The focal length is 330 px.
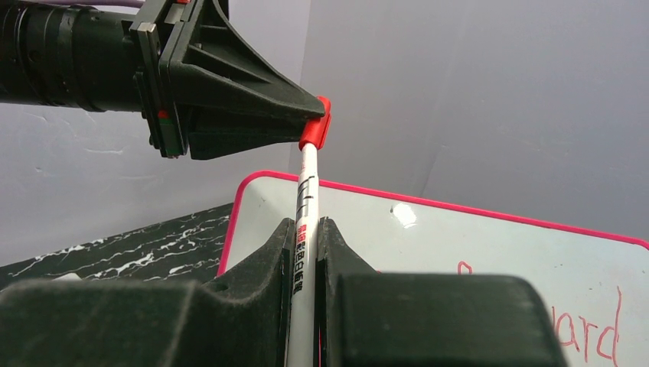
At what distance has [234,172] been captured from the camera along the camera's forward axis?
823 millimetres

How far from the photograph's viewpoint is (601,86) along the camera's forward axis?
50.4cm

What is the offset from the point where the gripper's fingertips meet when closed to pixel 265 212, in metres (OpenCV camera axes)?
(-0.045, 0.006, 0.148)

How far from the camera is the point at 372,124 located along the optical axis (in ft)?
2.526

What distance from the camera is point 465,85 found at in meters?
0.627

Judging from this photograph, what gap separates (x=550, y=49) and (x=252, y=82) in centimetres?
56.3

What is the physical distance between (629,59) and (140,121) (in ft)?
2.611

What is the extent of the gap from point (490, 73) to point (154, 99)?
599mm

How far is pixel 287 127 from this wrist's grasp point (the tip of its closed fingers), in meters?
0.070

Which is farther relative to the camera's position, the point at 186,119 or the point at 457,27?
the point at 457,27

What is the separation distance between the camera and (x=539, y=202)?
0.586 meters

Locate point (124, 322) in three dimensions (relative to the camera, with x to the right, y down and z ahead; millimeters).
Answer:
(-19, 13, 31)

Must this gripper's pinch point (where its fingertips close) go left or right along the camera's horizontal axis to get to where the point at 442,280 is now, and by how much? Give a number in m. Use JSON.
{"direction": "right", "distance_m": 0.020}

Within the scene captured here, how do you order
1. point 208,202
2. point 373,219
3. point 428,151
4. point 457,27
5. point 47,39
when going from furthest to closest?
point 208,202
point 428,151
point 457,27
point 373,219
point 47,39

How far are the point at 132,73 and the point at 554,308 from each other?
14.92 inches

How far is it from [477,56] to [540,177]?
0.807ft

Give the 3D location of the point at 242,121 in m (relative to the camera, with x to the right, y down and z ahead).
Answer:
(-0.048, -0.038, 0.191)

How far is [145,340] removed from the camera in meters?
0.030

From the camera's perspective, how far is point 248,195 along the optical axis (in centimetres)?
29.9

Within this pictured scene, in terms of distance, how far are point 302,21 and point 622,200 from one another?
2.410ft

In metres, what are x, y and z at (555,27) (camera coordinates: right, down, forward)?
(0.370, -0.257, 0.527)

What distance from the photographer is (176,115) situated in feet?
0.570

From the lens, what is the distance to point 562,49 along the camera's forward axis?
527 mm

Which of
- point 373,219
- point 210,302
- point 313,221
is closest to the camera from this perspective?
point 210,302

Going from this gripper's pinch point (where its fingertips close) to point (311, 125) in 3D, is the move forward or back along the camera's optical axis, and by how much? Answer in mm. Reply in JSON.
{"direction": "forward", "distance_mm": 37}

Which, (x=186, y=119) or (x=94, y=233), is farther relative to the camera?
(x=94, y=233)
